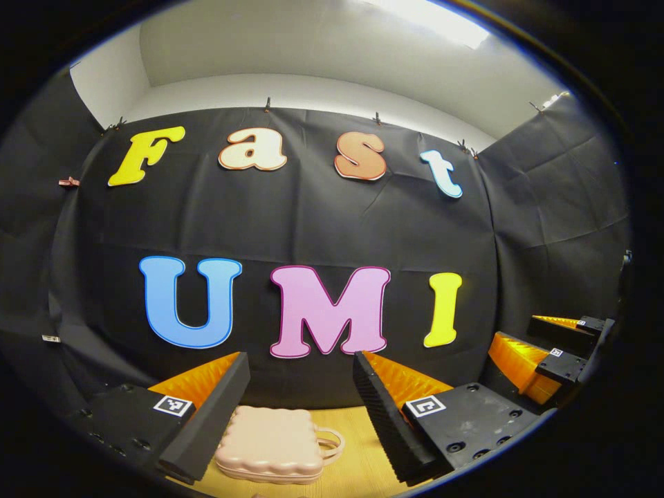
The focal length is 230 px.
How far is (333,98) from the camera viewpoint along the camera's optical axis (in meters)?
1.555

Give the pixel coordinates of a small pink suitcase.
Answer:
(274, 443)

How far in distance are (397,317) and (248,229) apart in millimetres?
541

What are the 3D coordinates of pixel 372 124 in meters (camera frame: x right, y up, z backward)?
(0.205, 0.656, -0.881)

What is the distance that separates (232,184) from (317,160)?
0.311 m

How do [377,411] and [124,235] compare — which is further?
[124,235]

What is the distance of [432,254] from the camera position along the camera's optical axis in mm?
738

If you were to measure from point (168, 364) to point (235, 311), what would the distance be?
370 millimetres

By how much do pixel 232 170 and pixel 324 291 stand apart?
0.521 metres

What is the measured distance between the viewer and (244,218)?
607 millimetres

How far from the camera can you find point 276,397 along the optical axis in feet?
1.871

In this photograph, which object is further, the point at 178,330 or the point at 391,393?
the point at 178,330

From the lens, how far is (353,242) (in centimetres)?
67.6

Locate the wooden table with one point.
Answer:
[355,469]

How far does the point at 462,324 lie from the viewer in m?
0.712

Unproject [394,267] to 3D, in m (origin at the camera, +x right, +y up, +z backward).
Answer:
(0.198, -0.064, -0.685)

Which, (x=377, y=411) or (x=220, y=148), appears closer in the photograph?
(x=377, y=411)

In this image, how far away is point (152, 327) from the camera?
0.492 m

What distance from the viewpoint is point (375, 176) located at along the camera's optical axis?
30.85 inches
